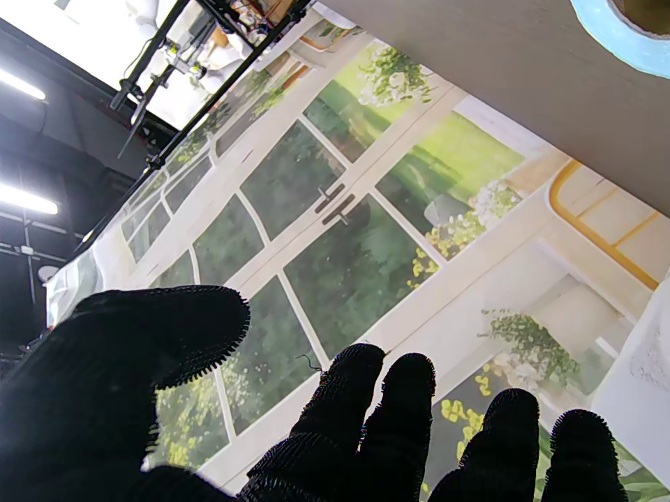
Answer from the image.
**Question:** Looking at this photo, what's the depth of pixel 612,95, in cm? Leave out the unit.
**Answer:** 32.0

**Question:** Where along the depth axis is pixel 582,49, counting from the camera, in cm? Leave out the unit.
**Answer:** 30.5

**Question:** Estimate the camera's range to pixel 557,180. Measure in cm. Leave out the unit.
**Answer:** 46.8

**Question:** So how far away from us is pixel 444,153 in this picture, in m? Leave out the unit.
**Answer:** 0.579

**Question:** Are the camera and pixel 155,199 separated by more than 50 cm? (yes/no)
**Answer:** yes

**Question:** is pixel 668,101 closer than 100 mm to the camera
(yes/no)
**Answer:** no

